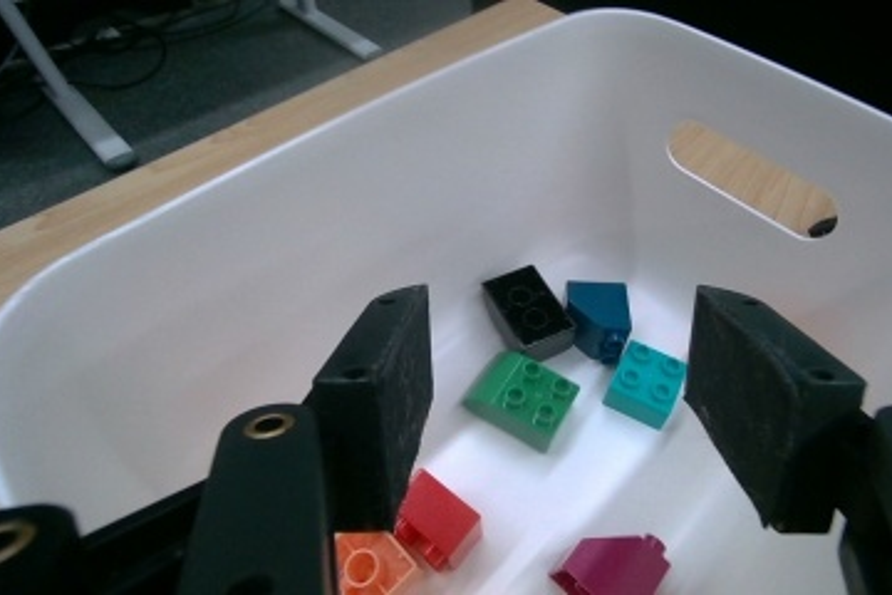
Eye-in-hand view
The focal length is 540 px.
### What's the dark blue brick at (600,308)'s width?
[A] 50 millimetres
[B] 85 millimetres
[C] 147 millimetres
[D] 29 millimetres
D

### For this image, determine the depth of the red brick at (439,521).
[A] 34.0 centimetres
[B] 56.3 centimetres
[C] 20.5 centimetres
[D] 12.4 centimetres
C

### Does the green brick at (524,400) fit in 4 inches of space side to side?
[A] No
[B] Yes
B

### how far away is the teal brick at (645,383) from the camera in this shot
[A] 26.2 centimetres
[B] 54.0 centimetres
A

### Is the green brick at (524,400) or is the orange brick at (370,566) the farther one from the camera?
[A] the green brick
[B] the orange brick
A

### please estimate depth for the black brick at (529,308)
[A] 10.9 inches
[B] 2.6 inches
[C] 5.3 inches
A

